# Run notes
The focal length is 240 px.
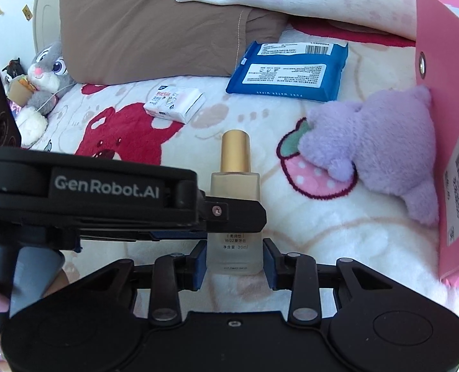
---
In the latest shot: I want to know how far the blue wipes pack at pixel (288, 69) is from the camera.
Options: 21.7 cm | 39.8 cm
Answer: 21.7 cm
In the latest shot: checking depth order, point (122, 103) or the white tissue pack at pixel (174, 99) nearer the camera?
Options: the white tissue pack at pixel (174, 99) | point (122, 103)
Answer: the white tissue pack at pixel (174, 99)
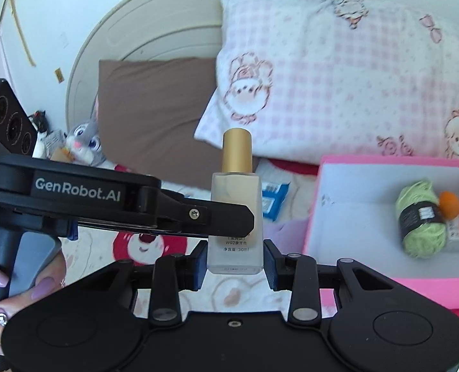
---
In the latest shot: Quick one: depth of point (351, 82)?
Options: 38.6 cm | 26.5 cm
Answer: 38.6 cm
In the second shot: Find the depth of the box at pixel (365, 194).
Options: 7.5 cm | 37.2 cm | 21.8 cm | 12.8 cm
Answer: 37.2 cm
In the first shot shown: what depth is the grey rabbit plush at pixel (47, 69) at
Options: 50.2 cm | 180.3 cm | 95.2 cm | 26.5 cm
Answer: 50.2 cm
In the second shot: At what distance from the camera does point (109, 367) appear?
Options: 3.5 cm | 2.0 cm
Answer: 3.5 cm
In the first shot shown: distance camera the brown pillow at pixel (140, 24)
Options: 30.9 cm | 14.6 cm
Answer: 30.9 cm
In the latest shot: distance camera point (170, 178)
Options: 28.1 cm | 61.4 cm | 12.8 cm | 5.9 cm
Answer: 61.4 cm
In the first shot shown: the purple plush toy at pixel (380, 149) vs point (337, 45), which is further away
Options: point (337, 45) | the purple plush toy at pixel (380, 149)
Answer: point (337, 45)
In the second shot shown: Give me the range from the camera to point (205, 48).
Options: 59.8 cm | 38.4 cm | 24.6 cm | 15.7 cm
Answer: 59.8 cm
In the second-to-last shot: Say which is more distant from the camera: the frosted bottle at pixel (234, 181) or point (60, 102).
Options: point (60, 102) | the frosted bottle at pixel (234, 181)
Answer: point (60, 102)
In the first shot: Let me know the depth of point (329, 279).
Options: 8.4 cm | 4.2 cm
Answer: 8.4 cm
